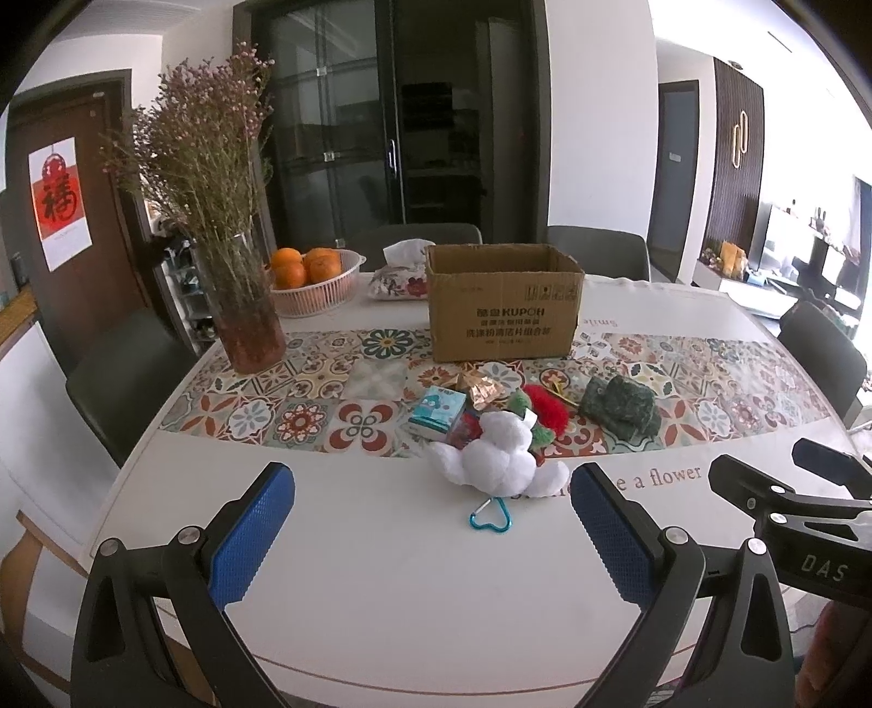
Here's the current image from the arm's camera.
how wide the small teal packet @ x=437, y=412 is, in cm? It measures about 5.7 cm.
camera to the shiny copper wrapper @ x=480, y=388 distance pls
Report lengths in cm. Estimated at 45.4 cm.
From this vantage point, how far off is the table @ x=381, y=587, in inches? The table @ x=381, y=587 sits about 10.7 in away.
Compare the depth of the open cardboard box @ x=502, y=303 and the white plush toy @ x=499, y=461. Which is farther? The open cardboard box, I'd say.
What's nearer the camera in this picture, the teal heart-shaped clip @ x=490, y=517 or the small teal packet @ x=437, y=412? Pretty sure it's the teal heart-shaped clip.
